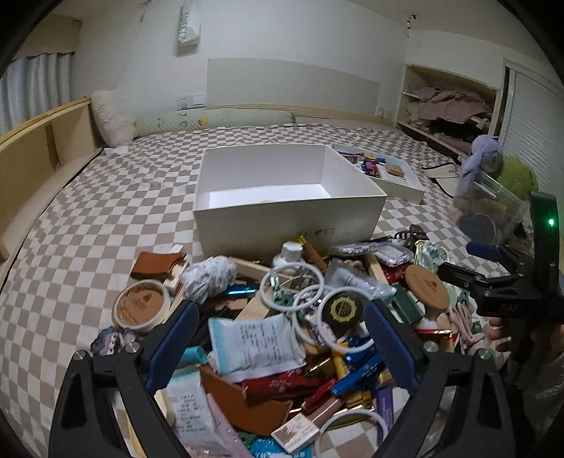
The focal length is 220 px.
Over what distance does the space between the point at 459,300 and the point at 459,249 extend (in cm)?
21.3

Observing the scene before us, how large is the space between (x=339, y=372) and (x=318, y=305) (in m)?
0.089

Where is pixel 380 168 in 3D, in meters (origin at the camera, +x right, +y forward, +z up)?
(0.353, 0.675, 0.258)

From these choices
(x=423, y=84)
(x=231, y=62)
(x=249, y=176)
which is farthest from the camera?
(x=423, y=84)

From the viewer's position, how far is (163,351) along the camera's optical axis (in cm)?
7.0

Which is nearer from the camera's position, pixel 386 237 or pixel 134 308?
pixel 134 308

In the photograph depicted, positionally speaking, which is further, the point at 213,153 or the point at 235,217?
the point at 213,153

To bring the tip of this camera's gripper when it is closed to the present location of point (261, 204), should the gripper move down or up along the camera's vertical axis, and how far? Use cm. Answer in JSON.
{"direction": "up", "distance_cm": 8.4}

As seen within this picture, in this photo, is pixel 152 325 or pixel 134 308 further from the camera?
pixel 134 308

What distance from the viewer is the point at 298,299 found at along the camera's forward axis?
0.837 feet

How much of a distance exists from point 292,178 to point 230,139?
479 mm

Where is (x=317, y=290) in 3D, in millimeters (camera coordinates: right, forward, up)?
(46, 258, -60)

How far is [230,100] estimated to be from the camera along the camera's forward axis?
1026mm

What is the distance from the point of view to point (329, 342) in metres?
0.214

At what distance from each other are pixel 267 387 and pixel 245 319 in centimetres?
9.0

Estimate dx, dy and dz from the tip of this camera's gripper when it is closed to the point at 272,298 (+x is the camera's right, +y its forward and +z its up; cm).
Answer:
(-0.9, 13.5, -3.7)

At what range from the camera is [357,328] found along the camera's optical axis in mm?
236

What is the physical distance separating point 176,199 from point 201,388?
44.8 cm

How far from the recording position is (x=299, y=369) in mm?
209

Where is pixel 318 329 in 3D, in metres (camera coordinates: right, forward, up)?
(0.043, 0.224, -0.097)

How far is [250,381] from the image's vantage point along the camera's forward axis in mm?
171

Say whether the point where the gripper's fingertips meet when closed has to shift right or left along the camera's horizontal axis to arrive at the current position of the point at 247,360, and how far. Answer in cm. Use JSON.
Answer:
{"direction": "left", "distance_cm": 3.1}

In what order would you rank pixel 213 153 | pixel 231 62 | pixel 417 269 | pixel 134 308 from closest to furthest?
1. pixel 134 308
2. pixel 417 269
3. pixel 213 153
4. pixel 231 62

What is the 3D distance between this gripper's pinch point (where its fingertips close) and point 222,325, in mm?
101

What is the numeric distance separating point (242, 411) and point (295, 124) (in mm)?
1200

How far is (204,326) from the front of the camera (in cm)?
22.7

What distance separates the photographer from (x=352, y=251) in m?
0.310
